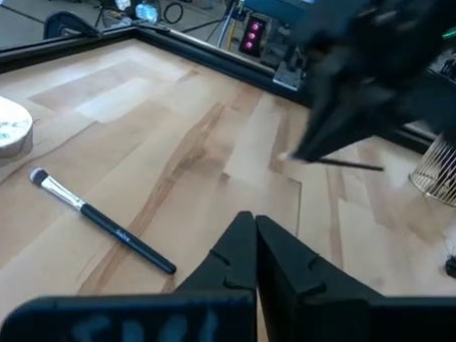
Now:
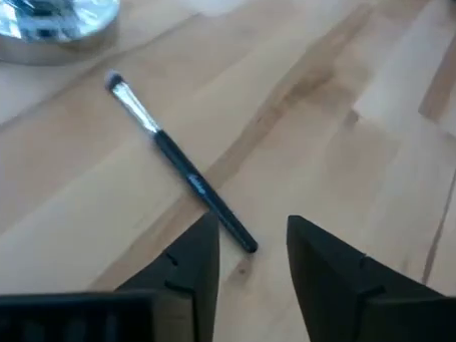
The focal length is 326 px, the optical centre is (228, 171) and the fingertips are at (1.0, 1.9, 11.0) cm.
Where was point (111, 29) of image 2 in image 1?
[28, 139]
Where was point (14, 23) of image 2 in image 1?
out of view
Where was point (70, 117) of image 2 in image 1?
[3, 208]
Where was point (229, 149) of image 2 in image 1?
[141, 211]
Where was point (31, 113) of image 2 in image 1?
out of view
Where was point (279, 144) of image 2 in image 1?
[176, 202]
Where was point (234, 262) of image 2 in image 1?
[162, 283]
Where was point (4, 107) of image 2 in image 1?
out of view
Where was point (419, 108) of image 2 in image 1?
[268, 166]
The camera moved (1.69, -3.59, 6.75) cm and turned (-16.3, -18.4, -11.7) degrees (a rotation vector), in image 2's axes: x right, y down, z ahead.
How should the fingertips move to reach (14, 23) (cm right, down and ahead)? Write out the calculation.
Same point in image 1: out of view, so can't triangulate
Depth by eye ~ 18.4 cm
Right of the camera ~ -12.3 cm
Down from the camera ~ -8.5 cm
From the fingertips = (right, down, depth) - fingertips = (-12.3, -8.5, 18.4) - (1.0, 1.9, 11.0) = (-13.3, -10.4, 7.4) cm
Would the fingertips close on that exact spot? no
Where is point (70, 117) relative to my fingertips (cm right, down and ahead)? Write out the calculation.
Same point in image 1: (3, 208)
Lens distortion: small
Corrected for the turn = (3, 208) rotated by (16.3, 18.4, 11.7) degrees = (136, 85)
Parallax in x = 136 - 70 = 66 px
Pixels from centre = 136 - 228 = -92 px
Depth = (focal length * move right - pixels from centre * move ahead) / parallax = (326 * 1.69 - (-92) * 6.75) / 66 = (550.94 - (-621)) / 66 = 1171.94 / 66 = 17.8 cm
Right of the camera = (x - centre x) * depth / focal length = (70 - 228) * 17.8 / 326 = -8.6 cm
Down from the camera = (y - centre y) * depth / focal length = (117 - 171) * 17.8 / 326 = -2.9 cm
From the fingertips = (right, down, depth) - fingertips = (-8.6, -2.9, 17.8) - (1.0, 1.9, 11.0) = (-9.6, -4.8, 6.8) cm
Would the fingertips close on that exact spot? no
